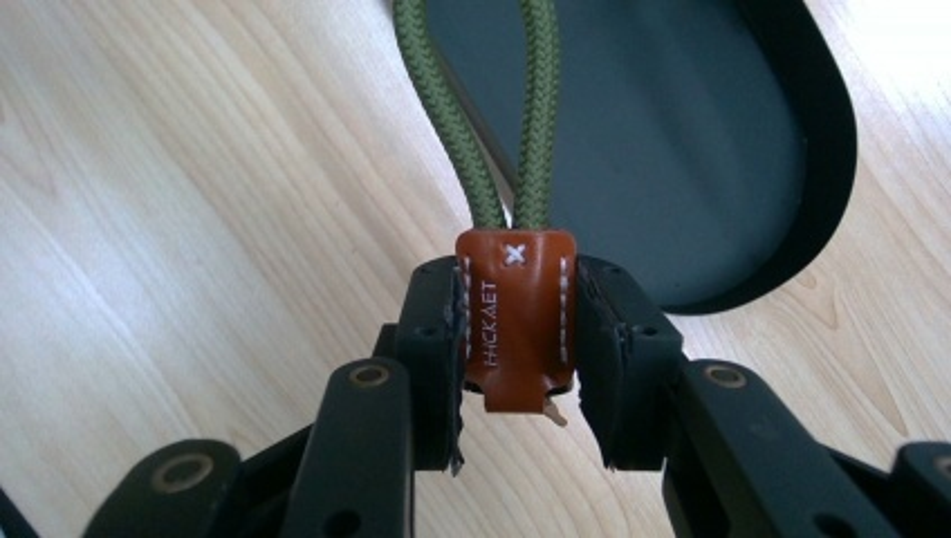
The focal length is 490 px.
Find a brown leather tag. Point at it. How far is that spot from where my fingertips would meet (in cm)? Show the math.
Where the fingertips would meet: at (513, 297), depth ≈ 11.2 cm
Brown leather tag: at (516, 263), depth ≈ 9.0 cm
Ahead = object depth - fingertip depth = 9.0 - 11.2 = -2.2 cm
Right of the fingertips ≈ -0.1 cm
Down from the fingertips ≈ -0.7 cm
Straight-line distance = √(ahead² + right² + down²) = √((-2.2)² + (-0.1)² + (-0.7)²) = 2.3 cm
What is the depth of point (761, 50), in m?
0.249
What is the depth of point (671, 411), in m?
0.073
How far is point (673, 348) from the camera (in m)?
0.073
